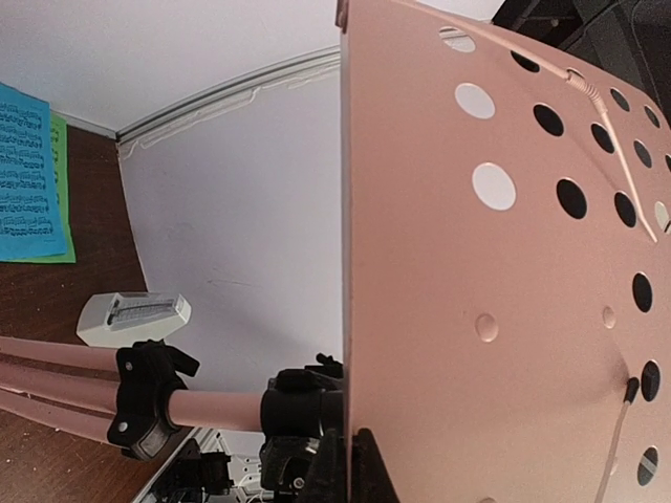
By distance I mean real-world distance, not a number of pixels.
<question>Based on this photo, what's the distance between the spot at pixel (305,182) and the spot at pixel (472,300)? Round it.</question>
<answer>Somewhere around 68 cm.</answer>
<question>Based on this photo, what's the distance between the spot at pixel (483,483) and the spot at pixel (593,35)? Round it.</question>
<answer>Somewhere around 255 cm.</answer>
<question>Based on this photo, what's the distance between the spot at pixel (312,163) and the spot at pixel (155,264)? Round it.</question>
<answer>Somewhere around 45 cm.</answer>
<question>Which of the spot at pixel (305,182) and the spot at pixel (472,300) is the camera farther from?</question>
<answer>The spot at pixel (305,182) is deeper.</answer>
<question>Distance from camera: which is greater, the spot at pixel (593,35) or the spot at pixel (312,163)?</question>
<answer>It's the spot at pixel (593,35).</answer>
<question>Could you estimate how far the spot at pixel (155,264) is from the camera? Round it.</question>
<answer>The camera is 77 cm from the spot at pixel (155,264).</answer>
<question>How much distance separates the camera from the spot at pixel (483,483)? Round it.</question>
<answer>Roughly 9 cm.</answer>
